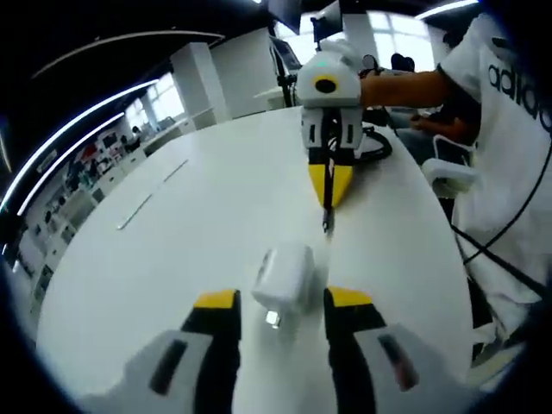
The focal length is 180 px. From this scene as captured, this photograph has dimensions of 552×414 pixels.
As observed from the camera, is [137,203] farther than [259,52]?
No

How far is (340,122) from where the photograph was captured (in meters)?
0.200

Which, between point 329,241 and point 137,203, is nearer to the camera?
point 329,241

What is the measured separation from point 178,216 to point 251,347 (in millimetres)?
239

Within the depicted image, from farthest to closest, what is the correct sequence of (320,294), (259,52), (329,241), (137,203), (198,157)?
1. (259,52)
2. (198,157)
3. (137,203)
4. (329,241)
5. (320,294)

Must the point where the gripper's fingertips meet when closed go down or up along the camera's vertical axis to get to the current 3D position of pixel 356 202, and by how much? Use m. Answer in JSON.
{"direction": "up", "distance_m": 0.055}

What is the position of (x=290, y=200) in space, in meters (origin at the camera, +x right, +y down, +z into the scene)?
(0.013, -0.008, 0.234)

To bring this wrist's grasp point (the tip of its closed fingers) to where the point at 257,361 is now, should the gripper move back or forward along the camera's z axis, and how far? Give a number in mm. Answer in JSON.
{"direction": "back", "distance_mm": 26}

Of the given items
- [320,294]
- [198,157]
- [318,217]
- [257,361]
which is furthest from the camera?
[198,157]

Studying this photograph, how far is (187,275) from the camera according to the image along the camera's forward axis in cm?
17.6

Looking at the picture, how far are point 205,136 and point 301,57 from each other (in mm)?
4277

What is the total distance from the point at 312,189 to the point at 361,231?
9.5 cm

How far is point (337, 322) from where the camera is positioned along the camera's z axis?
0.067 m

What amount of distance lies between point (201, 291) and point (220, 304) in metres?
0.095

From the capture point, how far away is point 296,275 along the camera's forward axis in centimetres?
11.4

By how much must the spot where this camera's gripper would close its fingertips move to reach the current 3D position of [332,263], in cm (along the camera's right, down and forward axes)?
(5.0, 0.0, 2.7)

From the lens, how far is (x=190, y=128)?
2.700 m

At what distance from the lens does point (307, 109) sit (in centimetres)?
21.1

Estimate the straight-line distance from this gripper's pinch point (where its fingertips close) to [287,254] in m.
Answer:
0.018

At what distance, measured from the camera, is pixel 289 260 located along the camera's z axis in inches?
4.88

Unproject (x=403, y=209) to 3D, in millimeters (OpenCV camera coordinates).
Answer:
(141, 3, 172)

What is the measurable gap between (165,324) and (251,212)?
175mm

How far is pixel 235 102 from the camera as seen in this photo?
477.6cm

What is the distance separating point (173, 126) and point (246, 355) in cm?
358.3

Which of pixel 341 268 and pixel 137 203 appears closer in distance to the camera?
pixel 341 268

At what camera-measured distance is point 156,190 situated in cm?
40.6

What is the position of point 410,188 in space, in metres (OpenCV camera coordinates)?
(0.171, -0.024, 0.193)
